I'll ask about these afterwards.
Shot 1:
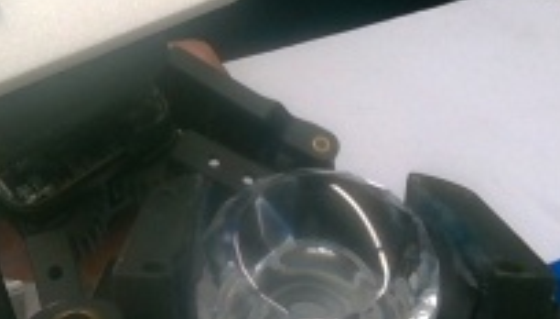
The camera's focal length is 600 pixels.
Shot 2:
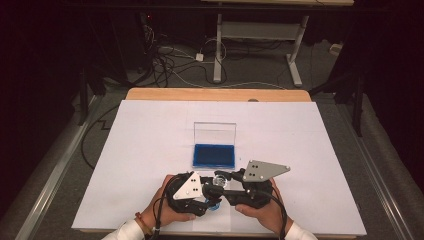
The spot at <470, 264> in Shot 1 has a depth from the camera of 7.9 cm.
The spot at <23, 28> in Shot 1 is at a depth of 9.9 cm.
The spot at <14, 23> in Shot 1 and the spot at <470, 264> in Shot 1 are 8.1 cm apart.
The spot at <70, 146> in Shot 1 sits 14.4 cm from the camera.
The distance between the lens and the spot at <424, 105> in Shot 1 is 42.3 cm.
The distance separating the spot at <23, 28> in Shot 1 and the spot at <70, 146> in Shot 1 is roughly 4.9 cm.
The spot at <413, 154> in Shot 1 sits 37.3 cm from the camera.
